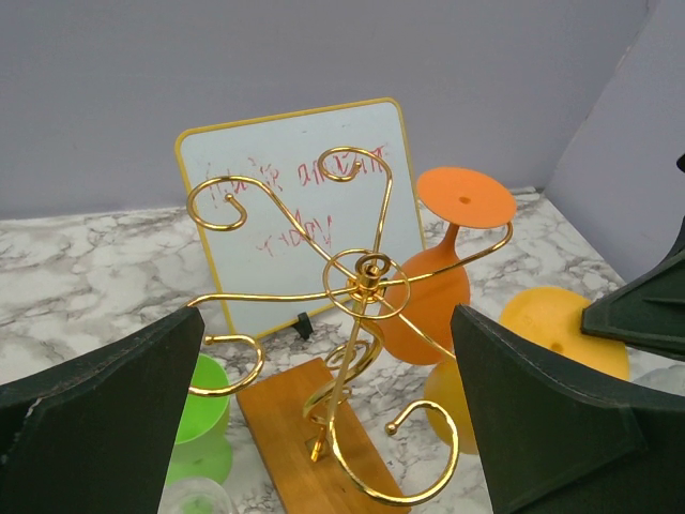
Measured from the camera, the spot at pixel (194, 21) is fifty-five centimetres away.
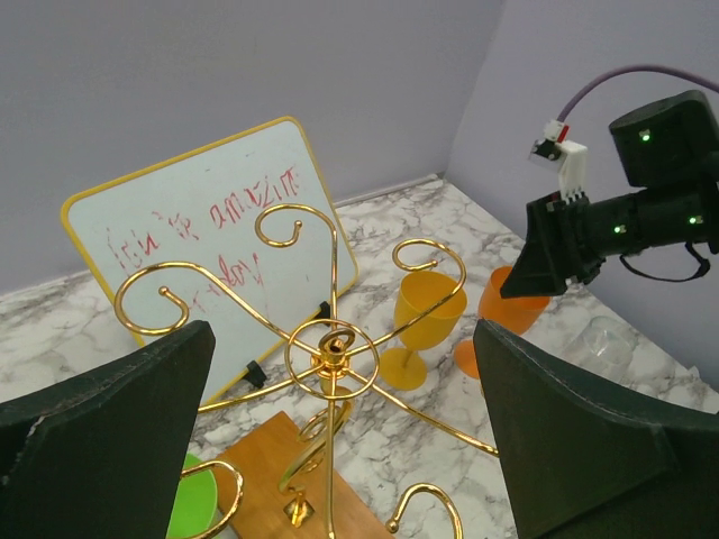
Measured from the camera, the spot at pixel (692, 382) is seventy-four centimetres away.
